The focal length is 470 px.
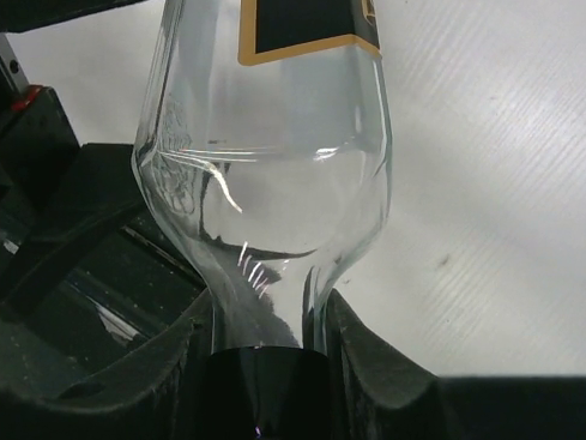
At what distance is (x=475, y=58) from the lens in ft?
0.935

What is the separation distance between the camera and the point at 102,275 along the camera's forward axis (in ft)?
1.215

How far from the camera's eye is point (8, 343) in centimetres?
40.2

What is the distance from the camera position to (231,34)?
0.140 m

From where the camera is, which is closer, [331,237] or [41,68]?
[331,237]

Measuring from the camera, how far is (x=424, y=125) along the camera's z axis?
0.298 m

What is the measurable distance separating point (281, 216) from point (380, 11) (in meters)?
0.216

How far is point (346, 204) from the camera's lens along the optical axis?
5.07 inches

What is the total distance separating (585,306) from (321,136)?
0.261 metres

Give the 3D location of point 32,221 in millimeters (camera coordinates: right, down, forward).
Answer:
(-123, 1, 220)

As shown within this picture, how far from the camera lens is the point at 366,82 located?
0.134 m

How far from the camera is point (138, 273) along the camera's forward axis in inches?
14.29

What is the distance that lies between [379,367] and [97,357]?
36.4cm

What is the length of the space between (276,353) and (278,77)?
0.255 feet

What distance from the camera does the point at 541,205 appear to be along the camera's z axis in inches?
11.55

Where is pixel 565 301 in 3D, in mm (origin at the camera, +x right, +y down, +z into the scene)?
(176, 53, 302)

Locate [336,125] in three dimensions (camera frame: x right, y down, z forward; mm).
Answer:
(12, -26, 129)

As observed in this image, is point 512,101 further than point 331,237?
Yes

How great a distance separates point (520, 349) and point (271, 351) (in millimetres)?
278

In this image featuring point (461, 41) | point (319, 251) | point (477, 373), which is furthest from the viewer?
point (477, 373)

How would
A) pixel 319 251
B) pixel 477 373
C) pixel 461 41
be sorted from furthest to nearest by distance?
pixel 477 373 > pixel 461 41 > pixel 319 251
